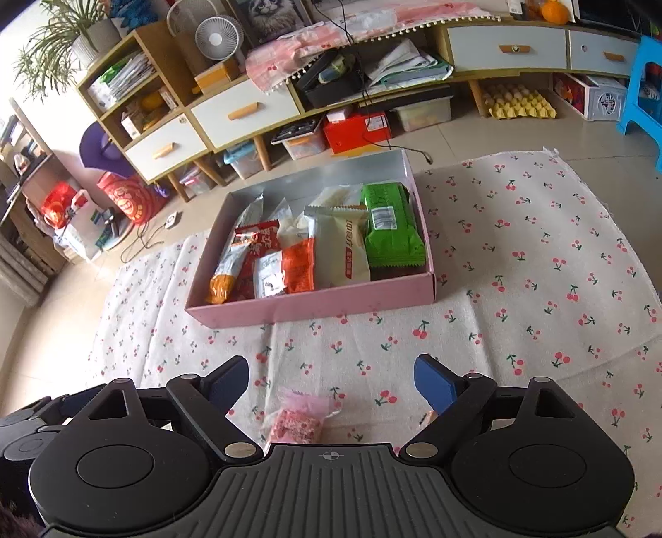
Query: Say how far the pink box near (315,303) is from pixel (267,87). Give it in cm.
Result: Approx. 89.7 centimeters
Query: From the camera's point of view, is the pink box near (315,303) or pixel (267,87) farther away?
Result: Pixel (267,87)
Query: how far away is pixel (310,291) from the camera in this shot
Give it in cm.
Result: Approx. 26.1 centimeters
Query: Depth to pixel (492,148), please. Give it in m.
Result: Approx. 0.827 meters
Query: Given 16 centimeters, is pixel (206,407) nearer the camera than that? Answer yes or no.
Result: Yes
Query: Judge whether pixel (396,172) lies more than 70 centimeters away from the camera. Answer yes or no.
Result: No
